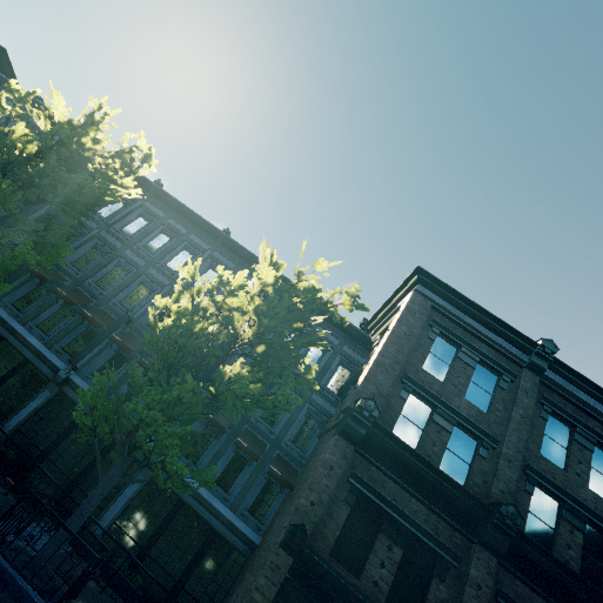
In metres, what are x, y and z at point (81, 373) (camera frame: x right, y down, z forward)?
(-9.14, 2.94, 15.26)

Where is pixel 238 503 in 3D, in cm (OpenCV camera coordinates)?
(-242, 748, 1447)

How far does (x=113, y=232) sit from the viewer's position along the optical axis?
18.7m

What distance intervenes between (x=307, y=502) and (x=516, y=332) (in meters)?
10.8

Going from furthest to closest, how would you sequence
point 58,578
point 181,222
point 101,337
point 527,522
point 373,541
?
point 181,222, point 101,337, point 527,522, point 373,541, point 58,578

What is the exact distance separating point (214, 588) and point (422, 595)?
6.75m

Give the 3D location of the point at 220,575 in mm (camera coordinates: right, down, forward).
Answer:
(-2835, 9343, 13458)

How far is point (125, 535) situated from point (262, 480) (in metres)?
5.10

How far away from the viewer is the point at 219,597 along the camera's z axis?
13.2m

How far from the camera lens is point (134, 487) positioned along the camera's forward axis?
13.8 metres

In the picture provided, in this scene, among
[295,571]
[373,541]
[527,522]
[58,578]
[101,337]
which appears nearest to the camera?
[58,578]

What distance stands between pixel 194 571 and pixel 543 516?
11772 millimetres

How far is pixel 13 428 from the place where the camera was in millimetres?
13543

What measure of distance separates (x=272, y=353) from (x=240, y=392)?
63.0 inches

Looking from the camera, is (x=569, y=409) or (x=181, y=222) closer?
(x=569, y=409)

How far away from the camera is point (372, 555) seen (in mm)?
11369

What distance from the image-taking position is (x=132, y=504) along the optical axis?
1366 centimetres

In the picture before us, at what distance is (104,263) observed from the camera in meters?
17.7

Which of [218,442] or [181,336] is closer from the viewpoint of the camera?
[181,336]

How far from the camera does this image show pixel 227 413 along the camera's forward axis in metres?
15.9

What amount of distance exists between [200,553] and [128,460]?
6485mm

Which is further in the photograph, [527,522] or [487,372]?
[487,372]

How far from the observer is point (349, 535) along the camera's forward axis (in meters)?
11.6
